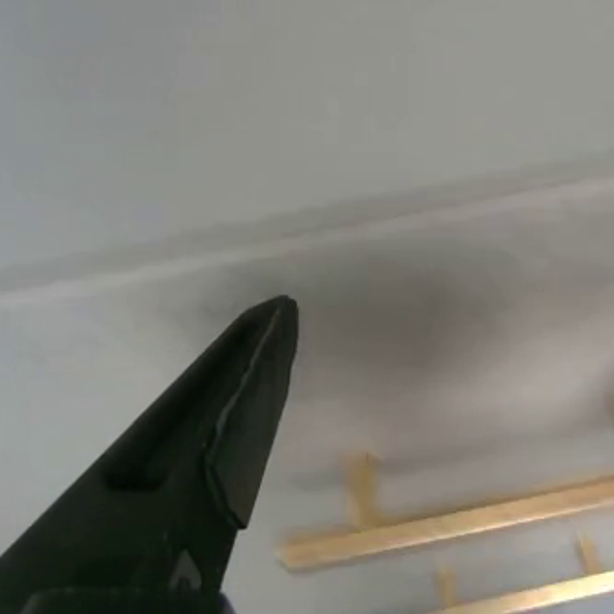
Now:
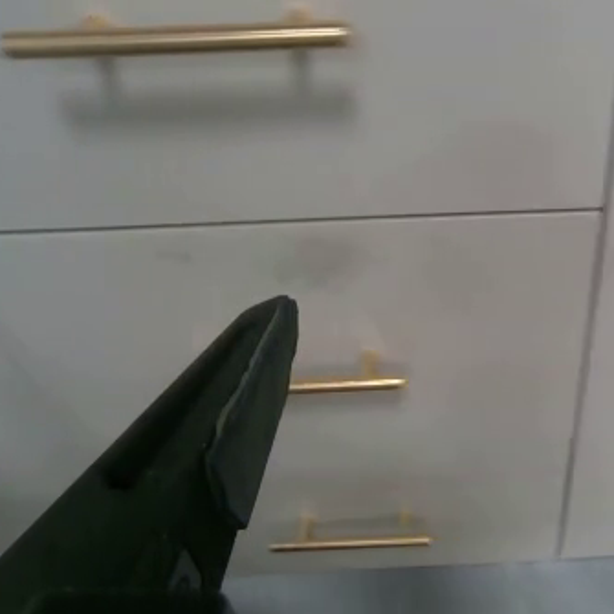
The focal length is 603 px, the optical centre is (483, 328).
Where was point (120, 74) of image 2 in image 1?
out of view
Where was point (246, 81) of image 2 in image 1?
out of view
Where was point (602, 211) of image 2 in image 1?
out of view
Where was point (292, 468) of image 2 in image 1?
[457, 563]
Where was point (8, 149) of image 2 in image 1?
out of view
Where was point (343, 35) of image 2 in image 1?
out of view
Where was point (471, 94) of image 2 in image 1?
out of view
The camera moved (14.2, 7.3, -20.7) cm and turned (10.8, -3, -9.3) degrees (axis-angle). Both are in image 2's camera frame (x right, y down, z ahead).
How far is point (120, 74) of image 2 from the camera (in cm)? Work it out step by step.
In image 1: out of view, so can't triangulate
Depth ≈ 27.9 cm
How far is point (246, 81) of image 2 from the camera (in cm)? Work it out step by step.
In image 1: out of view, so can't triangulate
Depth ≈ 28.6 cm
